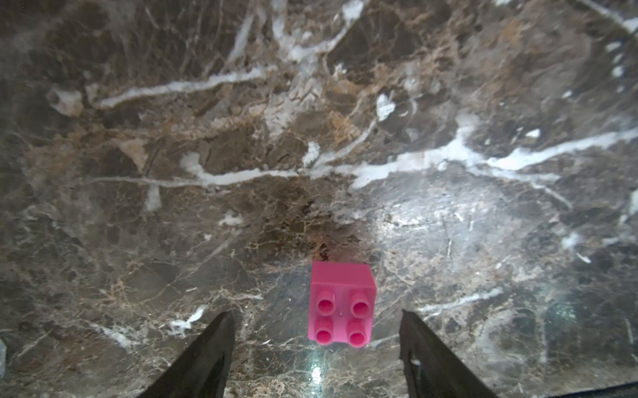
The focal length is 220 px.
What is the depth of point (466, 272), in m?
0.123
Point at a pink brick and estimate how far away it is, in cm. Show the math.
Pixel: (342, 282)
Opposite edges: (309, 301), (374, 306)
Size in pixels = √((374 − 309)² + (306 − 301)²) = 65 px
Physical size ≈ 2.9 cm
Distance = focal length × physical size ÷ size in pixels = 220 × 2.9 ÷ 65 = 9.8 cm
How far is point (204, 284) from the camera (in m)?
0.129
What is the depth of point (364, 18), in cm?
9.5
